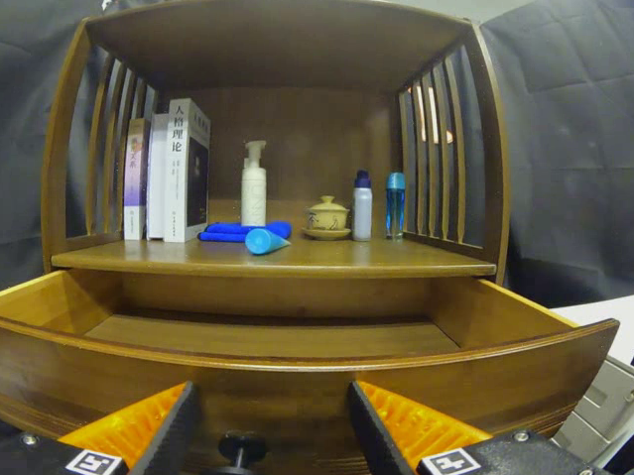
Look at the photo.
point [296, 97] vs the pulled-out drawer at [274, 372] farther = point [296, 97]
point [43, 233] depth value = 0.28 m
viewer distance to point [395, 469] = 0.07 m
3D dist point [296, 97] to the pulled-out drawer at [274, 372] = 0.66 m
point [404, 50] observed depth = 0.44 m
point [254, 265] distance to camera = 0.33 m
estimated depth of point [461, 134] = 0.43 m
point [365, 24] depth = 0.37 m
